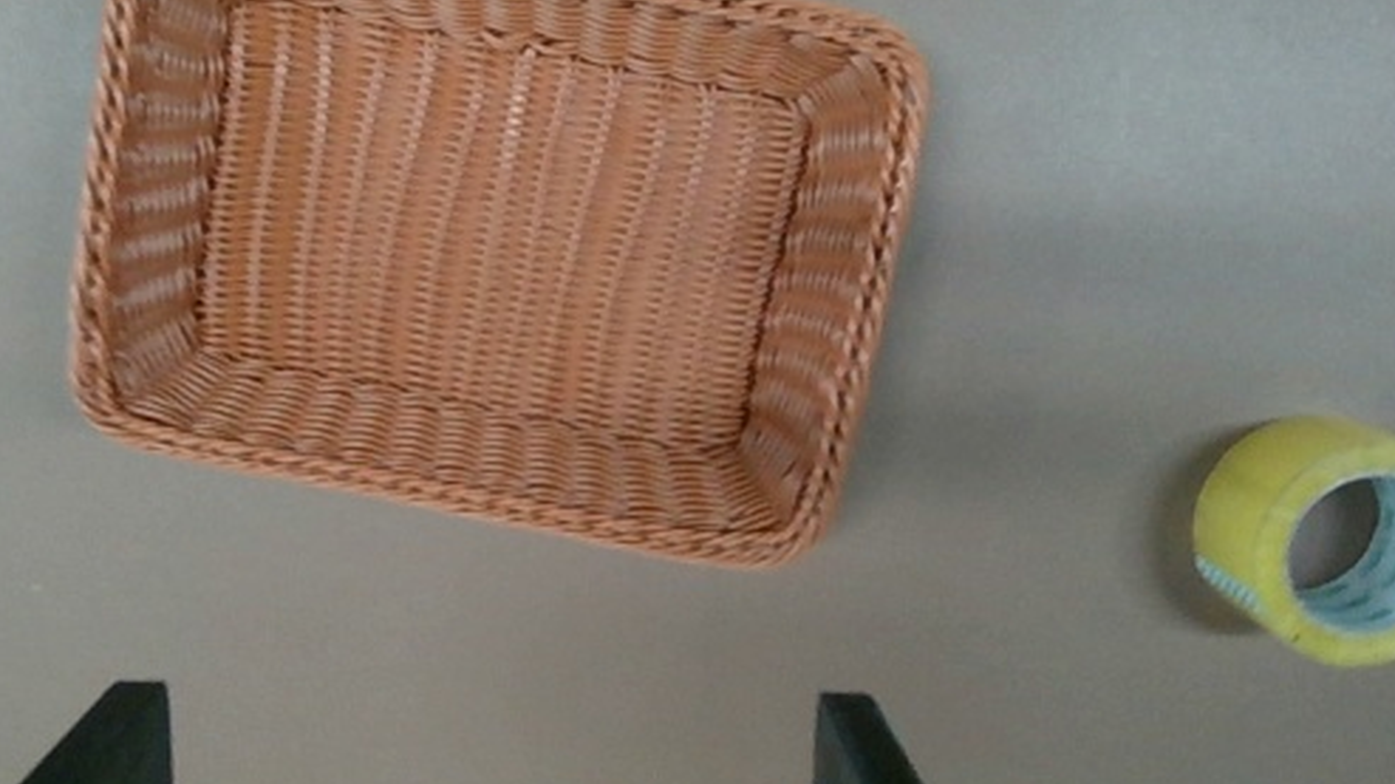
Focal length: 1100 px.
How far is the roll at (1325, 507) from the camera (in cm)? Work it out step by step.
True size ≈ 11.7 cm
Endpoints: (1325, 417), (1325, 663)
Size in the image = 663 − 417 = 246 px
Depth = focal length × true size / size in the image = 1100 × 11.7 / 246 = 52.3 cm
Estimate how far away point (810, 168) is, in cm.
51.6
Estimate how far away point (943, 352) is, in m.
0.542
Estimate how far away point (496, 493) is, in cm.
49.6
